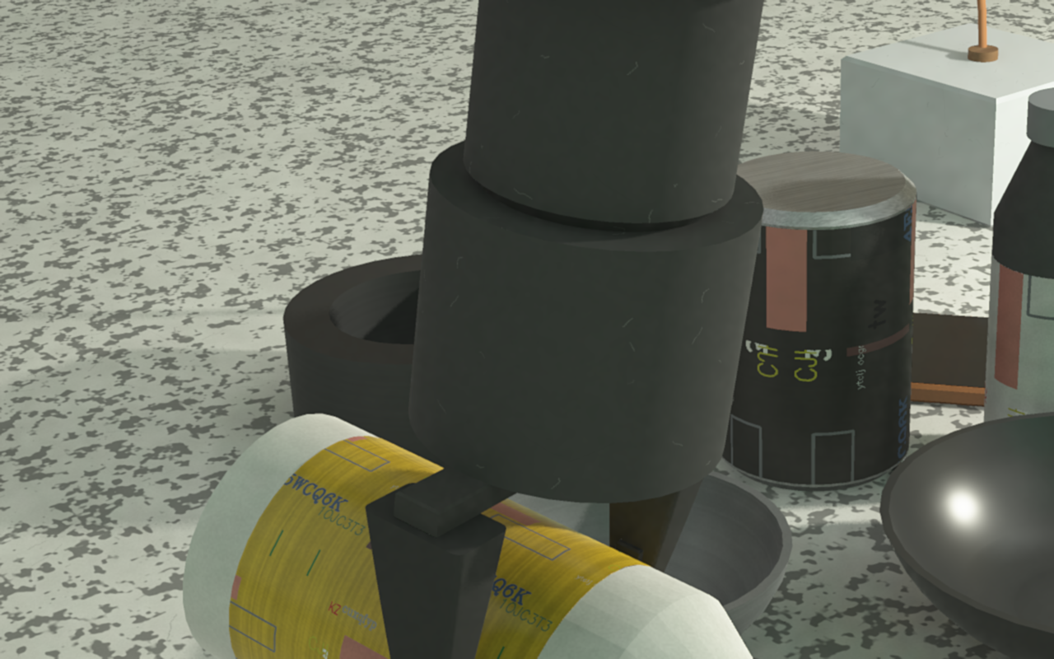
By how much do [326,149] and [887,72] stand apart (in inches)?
13.02

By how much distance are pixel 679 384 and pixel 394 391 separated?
1.208 feet

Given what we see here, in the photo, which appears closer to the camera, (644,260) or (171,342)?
(644,260)

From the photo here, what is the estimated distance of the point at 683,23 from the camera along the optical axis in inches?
13.38

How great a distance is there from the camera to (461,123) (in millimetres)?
1149

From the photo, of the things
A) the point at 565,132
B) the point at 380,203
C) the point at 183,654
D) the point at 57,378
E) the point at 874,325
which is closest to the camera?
the point at 565,132

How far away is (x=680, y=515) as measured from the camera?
0.44 metres

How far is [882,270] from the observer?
0.68 metres

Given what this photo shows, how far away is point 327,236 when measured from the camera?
3.232 feet

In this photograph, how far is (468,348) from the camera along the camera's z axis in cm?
36.7

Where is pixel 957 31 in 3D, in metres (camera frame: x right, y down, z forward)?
(0.230, -0.159, 1.032)

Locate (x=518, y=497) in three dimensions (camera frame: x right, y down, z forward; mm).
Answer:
(-3, 57, 657)

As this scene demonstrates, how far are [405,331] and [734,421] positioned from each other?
0.544ft

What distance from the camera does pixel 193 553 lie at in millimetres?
439

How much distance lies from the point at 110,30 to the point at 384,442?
3.316 ft

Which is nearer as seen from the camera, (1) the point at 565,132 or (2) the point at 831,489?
(1) the point at 565,132

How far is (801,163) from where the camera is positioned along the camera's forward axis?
0.72 meters
